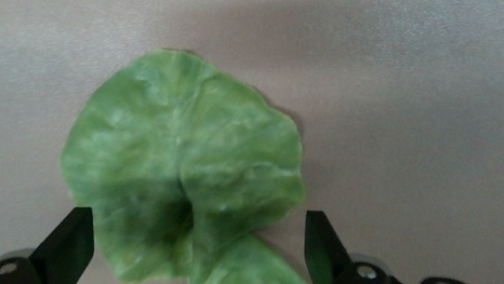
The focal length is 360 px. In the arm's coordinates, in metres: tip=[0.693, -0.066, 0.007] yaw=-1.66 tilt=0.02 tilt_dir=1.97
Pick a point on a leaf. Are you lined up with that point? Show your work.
Leaf: at (187, 172)
Going straight down, the gripper lands at: (199, 228)
Gap right in the picture ≈ -0.004 m
Gap up in the picture ≈ 0.027 m
Picture right, in the arm's axes = (cos(yaw), sin(yaw)) = (cos(-1.66), sin(-1.66)) = (-0.089, -0.996)
Picture up, in the arm's axes = (-sin(yaw), cos(yaw)) = (0.996, -0.089)
Move = gap right × picture right + gap up × picture up = -0.004 × (-0.089, -0.996) + 0.027 × (0.996, -0.089) = (0.027, 0.002) m
Target = tip + move = (0.693, -0.066) + (0.027, 0.002) = (0.720, -0.064) m
Length of the move = √(0.027² + 0.002²) = 0.027 m
Lined up (within 0.02 m)? 0.027 ≥ 0.02, so no
